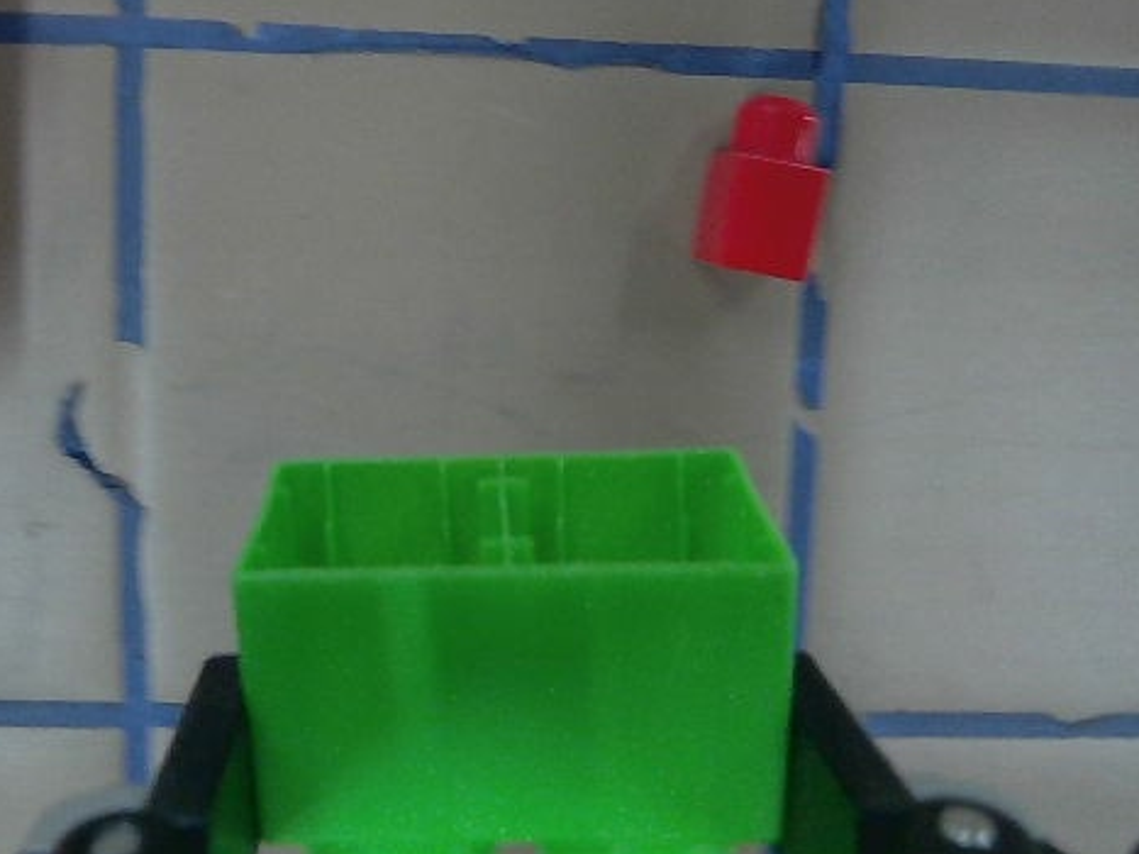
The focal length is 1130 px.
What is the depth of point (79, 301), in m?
0.386
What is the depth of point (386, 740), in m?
0.132
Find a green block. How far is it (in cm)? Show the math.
Pixel: (501, 650)
Edges: (244, 678), (791, 663)
Size in the image = √((791 - 244)² + (678 - 663)²) = 547 px
True size ≈ 6.3 cm
Distance = focal length × true size / size in the image = 1130 × 6.3 / 547 = 13.0 cm
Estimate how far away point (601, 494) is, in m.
0.157
